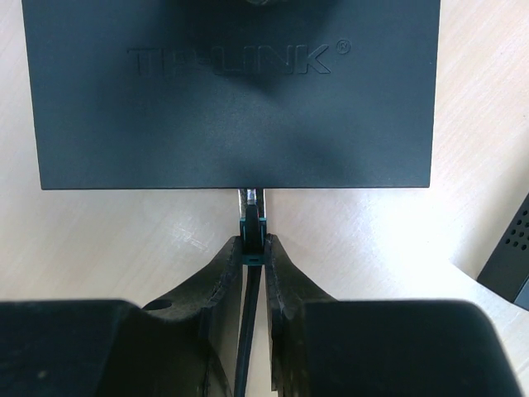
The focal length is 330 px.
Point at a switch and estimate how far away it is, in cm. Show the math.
Location: (231, 107)
Edge pixels: (31, 94), (434, 94)
Span in the image = 434 - 31 = 403 px
Actual span: about 15.2 cm
Depth = focal length * actual span / span in the image = 330 * 15.2 / 403 = 12.4 cm
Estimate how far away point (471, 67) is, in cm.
14.3
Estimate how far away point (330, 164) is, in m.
0.126
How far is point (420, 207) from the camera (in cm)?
14.9
